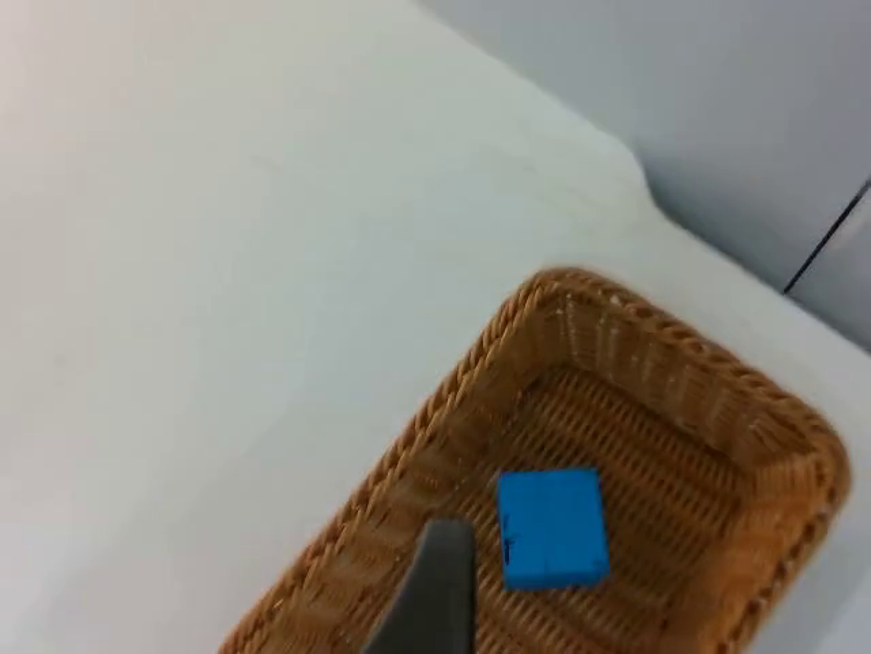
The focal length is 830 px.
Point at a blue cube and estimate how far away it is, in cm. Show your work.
Pixel: (551, 523)
Endpoints: (549, 471), (557, 588)
Span in the image = √((557 - 549)² + (588 - 471)²) = 117 px
True span ≈ 5.9 cm
Depth = focal length · true span / span in the image = 830 · 5.9 / 117 = 41.9 cm
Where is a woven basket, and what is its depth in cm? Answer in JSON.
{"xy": [724, 473], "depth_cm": 45.4}
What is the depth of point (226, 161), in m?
0.56
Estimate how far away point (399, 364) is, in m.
0.50
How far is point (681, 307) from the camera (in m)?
0.51
